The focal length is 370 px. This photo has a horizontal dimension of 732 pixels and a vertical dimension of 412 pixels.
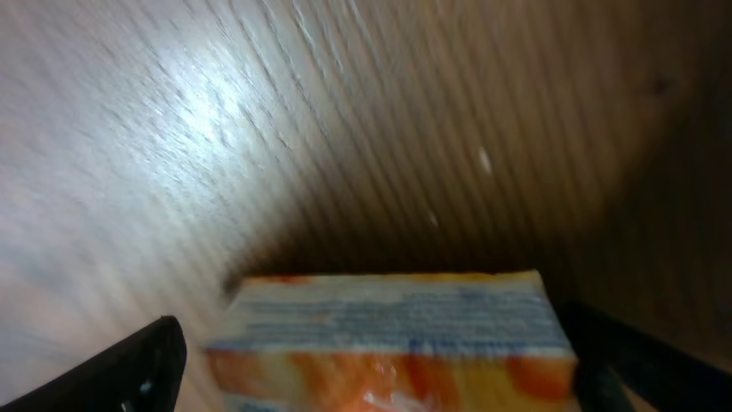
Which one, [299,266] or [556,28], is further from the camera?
[299,266]

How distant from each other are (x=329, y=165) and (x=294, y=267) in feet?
0.103

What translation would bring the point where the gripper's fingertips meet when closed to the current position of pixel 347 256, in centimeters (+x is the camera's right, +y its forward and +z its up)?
(-0.4, 0.3, 2.1)

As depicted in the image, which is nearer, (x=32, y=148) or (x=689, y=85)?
(x=689, y=85)

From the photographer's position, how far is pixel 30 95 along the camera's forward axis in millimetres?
91

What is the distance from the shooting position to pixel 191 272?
0.349 feet

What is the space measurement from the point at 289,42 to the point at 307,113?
1.5 cm

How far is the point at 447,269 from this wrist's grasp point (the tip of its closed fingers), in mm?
29

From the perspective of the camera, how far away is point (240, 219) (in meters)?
0.097

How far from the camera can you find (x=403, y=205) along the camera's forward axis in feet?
0.294

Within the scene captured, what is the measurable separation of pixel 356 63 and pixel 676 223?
8.0 cm

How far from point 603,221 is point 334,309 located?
0.212 ft

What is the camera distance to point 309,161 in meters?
0.088

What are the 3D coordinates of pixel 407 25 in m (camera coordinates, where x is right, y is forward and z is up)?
(0.009, 0.074, 0.036)

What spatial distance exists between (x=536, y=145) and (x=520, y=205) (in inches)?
0.56

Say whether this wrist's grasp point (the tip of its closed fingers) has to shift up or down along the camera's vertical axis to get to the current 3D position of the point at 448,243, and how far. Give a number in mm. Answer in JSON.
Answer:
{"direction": "up", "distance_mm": 25}

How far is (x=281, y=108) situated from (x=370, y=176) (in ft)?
0.084

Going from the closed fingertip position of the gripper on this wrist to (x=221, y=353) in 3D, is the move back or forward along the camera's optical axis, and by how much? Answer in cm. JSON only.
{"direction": "back", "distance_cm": 1.8}

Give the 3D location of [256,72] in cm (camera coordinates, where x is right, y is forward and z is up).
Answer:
(-2.3, 8.2, 2.9)

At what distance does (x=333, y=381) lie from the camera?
73 mm

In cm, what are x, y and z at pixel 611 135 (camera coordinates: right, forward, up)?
(5.2, 7.7, 1.4)

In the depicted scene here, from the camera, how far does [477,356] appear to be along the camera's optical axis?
6.7 cm

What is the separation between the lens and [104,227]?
10.4 centimetres

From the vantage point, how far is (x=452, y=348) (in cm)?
6.9
